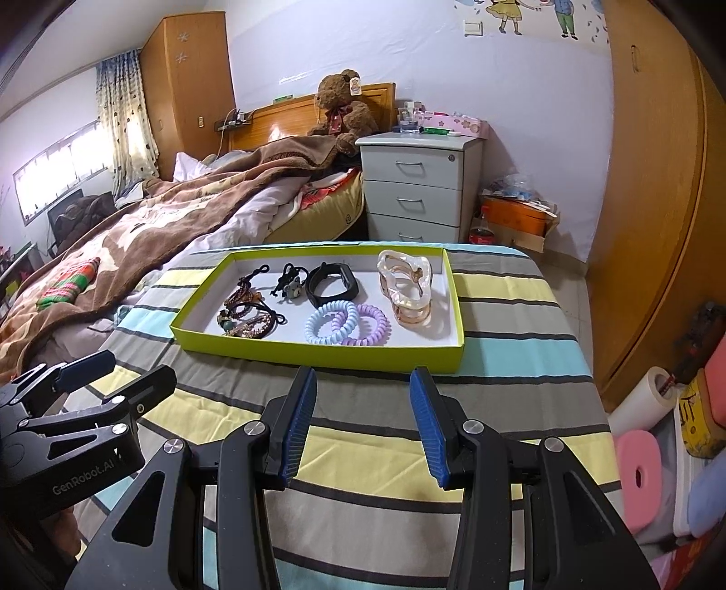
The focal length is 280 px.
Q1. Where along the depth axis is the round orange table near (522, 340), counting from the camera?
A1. This image doesn't seem to have a round orange table in it.

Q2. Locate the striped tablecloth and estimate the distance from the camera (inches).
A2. (499, 318), 10.0 inches

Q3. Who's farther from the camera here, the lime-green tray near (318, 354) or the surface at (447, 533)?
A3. the lime-green tray near (318, 354)

